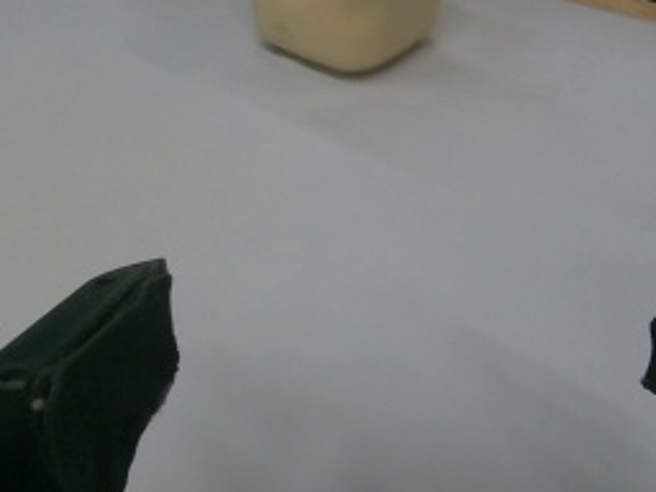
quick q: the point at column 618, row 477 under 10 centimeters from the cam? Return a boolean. false
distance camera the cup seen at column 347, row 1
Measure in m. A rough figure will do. 0.26 meters
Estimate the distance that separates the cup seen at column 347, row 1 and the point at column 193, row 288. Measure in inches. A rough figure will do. 6 inches
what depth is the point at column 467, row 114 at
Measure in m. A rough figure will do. 0.26 meters
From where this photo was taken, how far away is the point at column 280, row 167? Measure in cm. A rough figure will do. 23 centimeters
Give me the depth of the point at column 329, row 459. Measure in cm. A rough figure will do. 14 centimeters
